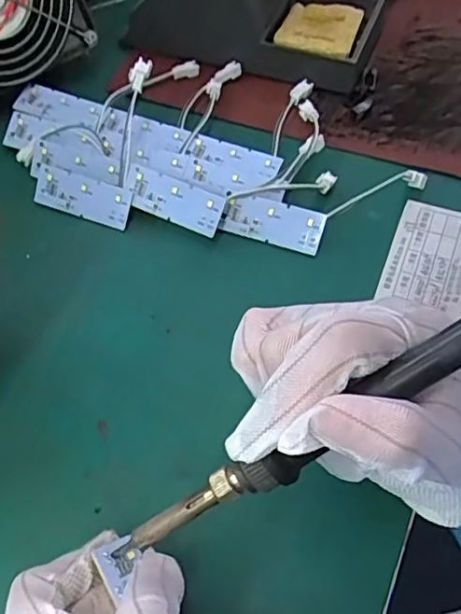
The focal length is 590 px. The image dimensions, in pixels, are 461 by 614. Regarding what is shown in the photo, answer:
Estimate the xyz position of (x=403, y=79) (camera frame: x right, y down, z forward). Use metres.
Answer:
(0.122, -0.160, 0.440)

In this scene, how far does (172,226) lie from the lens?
36.3cm

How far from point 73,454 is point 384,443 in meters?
0.174

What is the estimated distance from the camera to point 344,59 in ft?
1.364

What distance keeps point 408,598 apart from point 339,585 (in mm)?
223

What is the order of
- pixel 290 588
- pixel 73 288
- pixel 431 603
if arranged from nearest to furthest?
pixel 290 588 → pixel 73 288 → pixel 431 603

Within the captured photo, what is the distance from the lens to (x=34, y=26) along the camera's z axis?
1.345 ft

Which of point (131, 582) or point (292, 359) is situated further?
point (131, 582)

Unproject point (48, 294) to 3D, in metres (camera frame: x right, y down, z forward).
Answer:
(-0.110, -0.007, 0.350)

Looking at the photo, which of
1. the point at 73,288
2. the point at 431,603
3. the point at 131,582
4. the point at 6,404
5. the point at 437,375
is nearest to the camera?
the point at 437,375

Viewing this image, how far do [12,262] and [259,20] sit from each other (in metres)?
0.238

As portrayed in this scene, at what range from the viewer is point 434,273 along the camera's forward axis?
1.152 ft

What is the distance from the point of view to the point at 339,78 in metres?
0.423

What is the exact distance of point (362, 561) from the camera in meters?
0.260

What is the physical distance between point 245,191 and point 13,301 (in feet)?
0.501

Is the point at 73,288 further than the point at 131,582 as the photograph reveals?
Yes

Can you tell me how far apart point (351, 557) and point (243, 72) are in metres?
0.334

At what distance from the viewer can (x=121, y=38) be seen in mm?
458

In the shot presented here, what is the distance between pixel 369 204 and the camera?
365 millimetres

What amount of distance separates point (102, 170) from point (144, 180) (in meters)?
0.035

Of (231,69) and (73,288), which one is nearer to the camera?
(73,288)

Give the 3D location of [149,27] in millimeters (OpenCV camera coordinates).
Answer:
(-60, -202, 443)

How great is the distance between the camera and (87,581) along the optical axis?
229mm
